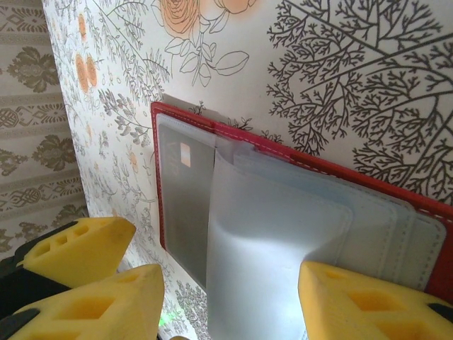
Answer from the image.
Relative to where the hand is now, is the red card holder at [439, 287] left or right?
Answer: right
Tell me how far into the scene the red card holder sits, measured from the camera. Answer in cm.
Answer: 6.8 cm
